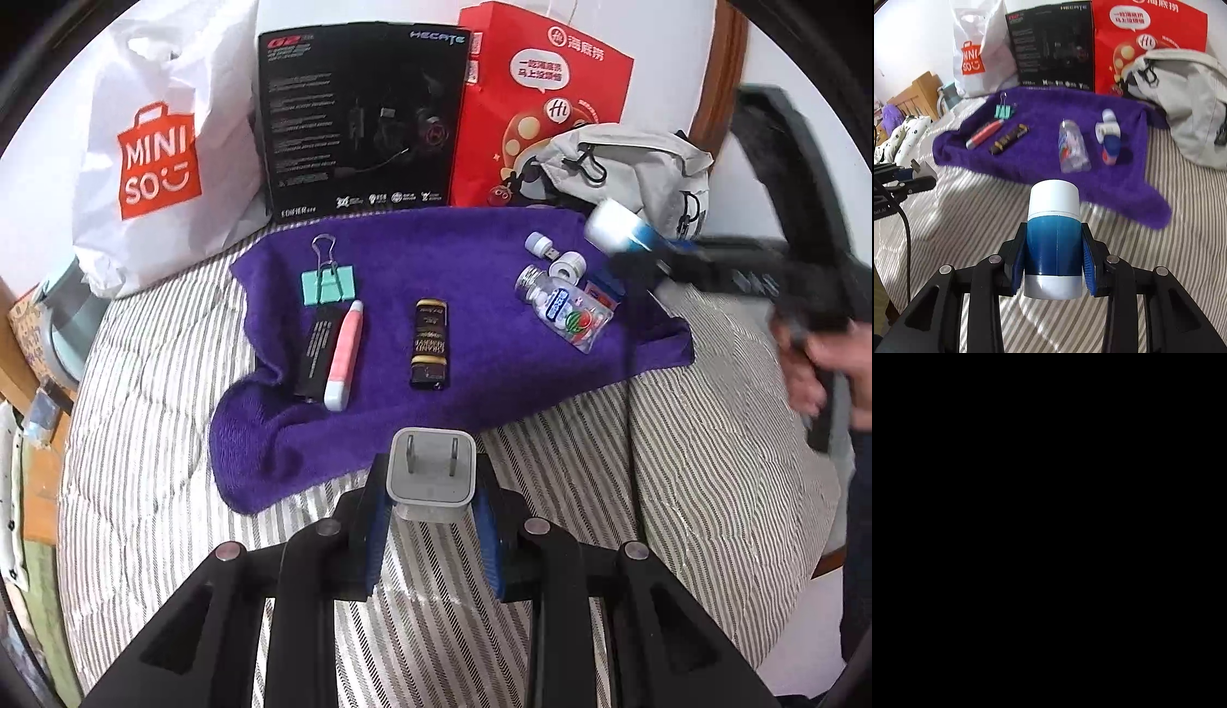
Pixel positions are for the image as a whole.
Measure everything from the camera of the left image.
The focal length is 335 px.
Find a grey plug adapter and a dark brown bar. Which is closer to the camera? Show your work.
Grey plug adapter: pixel (431, 469), depth ≈ 10.2 cm
Dark brown bar: pixel (431, 343), depth ≈ 22.5 cm
Depths: 10.2 < 22.5
Closer to the camera: grey plug adapter
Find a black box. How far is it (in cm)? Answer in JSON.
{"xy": [360, 120], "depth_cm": 26.1}
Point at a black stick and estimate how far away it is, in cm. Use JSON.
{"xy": [314, 349], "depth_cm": 21.3}
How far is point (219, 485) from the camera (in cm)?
14.2
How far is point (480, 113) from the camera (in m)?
0.272
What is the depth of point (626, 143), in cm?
23.8
